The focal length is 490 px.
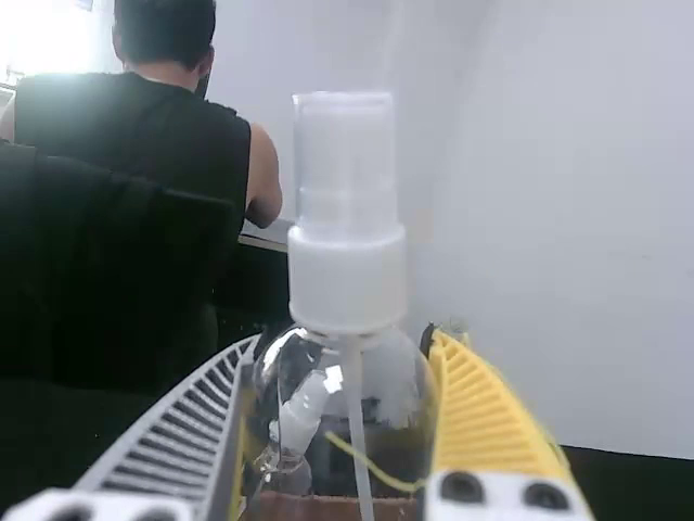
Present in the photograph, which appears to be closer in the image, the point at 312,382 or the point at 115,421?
the point at 312,382

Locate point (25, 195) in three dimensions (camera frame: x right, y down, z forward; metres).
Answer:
(-0.364, -0.069, 0.584)

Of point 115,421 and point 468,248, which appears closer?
point 115,421

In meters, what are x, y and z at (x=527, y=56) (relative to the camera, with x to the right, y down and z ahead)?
(0.429, -0.435, 1.089)

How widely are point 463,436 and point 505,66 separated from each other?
3.867 feet

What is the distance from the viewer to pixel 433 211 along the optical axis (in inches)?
50.32

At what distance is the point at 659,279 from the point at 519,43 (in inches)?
22.81

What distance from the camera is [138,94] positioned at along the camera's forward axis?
0.82m

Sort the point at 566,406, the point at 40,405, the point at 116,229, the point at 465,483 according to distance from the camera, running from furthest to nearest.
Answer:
the point at 566,406, the point at 116,229, the point at 40,405, the point at 465,483

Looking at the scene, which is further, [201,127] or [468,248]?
[468,248]

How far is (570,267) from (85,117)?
950 millimetres

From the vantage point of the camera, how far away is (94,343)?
0.67 meters

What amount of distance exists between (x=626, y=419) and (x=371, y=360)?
1030 mm

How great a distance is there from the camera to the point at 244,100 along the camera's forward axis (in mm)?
1492

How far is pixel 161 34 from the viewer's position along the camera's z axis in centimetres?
84.8

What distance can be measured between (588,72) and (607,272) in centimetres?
41.1

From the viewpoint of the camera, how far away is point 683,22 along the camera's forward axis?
91.4 centimetres

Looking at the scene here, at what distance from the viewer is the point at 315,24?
136.5cm

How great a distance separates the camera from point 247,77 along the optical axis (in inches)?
57.85

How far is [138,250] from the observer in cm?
64.7

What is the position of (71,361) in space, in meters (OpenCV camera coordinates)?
(-0.356, 0.146, 0.671)

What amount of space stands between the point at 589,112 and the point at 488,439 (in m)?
1.09

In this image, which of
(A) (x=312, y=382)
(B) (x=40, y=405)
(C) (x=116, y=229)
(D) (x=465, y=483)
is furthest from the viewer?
(C) (x=116, y=229)
